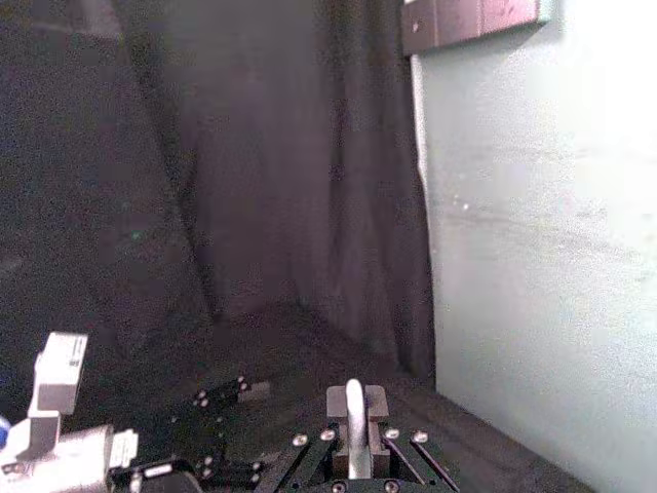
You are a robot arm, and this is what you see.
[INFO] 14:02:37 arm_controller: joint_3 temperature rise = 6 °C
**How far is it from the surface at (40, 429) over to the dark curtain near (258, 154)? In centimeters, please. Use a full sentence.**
Between the surface at (40, 429) and the dark curtain near (258, 154), the distance is 58.3 cm.

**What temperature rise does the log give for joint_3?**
The log gives a rise of 6 °C.

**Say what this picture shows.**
A gripper at the bottom of the view points towards a dark hanging curtain beside a pale wall, with other machine parts at the lower left.

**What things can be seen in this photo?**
A dark curtain, a pale wall, a reddish-brown board, a gripper holding a shiny rounded object, and some black and silver machine parts.

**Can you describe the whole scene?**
Dark fabric hangs across the left and middle of the view, and a pale wall with a reddish-brown board near its top stands on the right. A black gripper with a shiny, rounded piece between its jaws reaches in from the bottom. White, silver and black mechanical parts are at the lower left.

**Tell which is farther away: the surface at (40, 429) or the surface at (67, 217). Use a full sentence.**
Looking at the surface at (40, 429) and the surface at (67, 217), the one further back is the surface at (67, 217).

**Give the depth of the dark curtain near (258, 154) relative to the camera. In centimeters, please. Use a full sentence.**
The camera is separated from the dark curtain near (258, 154) by 77.9 cm.

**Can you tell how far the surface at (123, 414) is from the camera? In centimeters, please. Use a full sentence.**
Measured from the camera, the surface at (123, 414) is 61.5 cm away.

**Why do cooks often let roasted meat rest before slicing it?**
Resting helps the meat keep more of its juices when it is cut.

